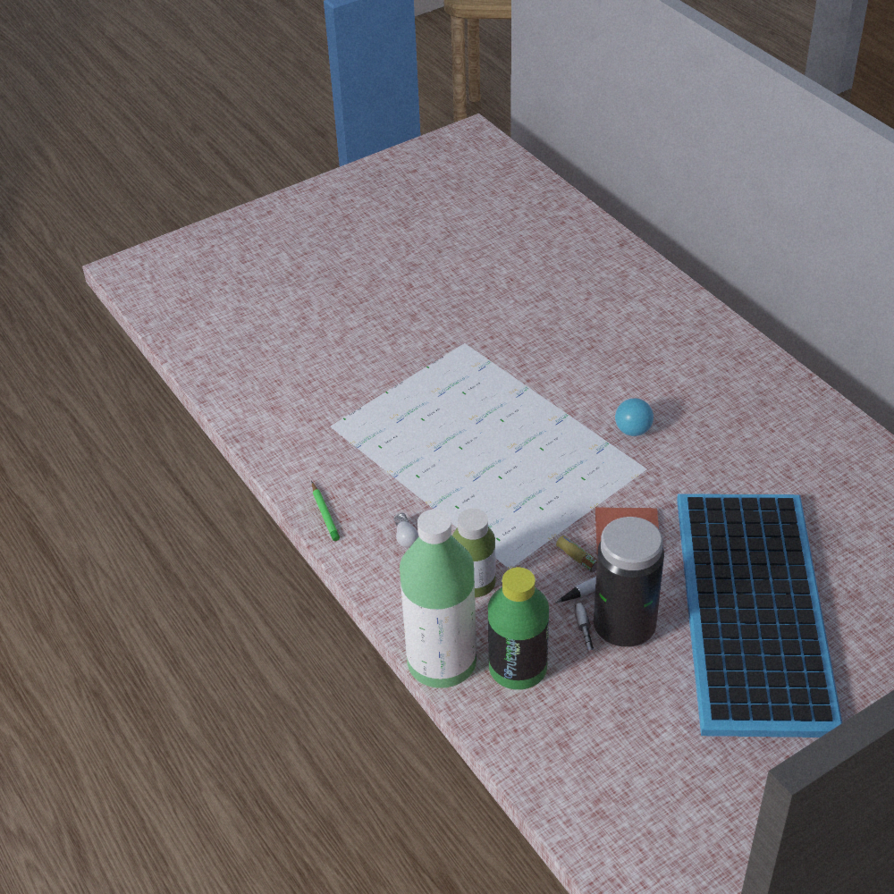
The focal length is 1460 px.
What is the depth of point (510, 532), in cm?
155.2
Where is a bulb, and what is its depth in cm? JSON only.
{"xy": [405, 531], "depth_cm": 152.7}
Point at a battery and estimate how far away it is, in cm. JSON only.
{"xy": [577, 553], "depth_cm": 151.1}
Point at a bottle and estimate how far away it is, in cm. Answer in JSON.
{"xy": [438, 604], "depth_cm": 132.3}
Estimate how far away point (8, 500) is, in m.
2.692
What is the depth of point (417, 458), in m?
1.636
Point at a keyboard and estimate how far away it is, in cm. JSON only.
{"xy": [755, 618], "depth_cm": 143.9}
